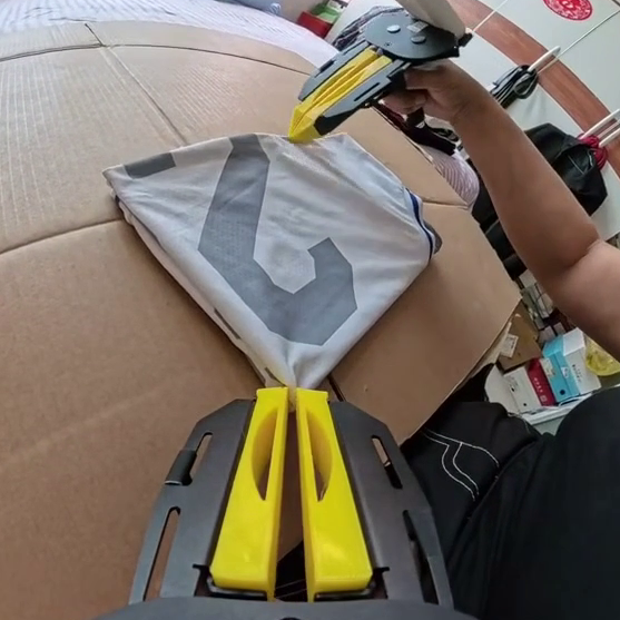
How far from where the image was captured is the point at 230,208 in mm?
248

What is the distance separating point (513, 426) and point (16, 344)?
1.534 feet

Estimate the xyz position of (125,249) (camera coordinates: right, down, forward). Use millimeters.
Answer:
(-129, -49, 201)

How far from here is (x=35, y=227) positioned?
0.561ft

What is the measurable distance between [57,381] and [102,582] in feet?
0.377

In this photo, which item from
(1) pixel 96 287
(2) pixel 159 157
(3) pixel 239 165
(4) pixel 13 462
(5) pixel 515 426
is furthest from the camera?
(5) pixel 515 426

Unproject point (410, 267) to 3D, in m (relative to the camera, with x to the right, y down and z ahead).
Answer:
(0.113, -0.051, 0.352)

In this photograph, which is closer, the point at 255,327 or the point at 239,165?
the point at 255,327

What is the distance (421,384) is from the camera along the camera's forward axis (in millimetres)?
301

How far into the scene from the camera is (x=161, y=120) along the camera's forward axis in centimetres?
31.1

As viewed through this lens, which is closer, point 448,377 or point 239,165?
point 239,165

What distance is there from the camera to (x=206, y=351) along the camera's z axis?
0.643 feet

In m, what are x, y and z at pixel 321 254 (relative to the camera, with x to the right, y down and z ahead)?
(0.010, -0.051, 0.289)

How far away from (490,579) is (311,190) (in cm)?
38.6

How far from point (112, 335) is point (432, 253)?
0.360 meters

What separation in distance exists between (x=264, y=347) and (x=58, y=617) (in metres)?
0.203

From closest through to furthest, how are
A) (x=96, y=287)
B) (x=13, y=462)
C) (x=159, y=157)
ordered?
1. (x=13, y=462)
2. (x=96, y=287)
3. (x=159, y=157)

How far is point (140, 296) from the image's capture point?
190 millimetres

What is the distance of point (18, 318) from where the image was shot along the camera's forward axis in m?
0.138

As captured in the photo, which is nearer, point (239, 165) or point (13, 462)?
point (13, 462)

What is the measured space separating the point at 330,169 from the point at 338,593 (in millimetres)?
385

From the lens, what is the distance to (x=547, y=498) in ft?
0.605

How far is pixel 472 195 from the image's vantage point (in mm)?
1270
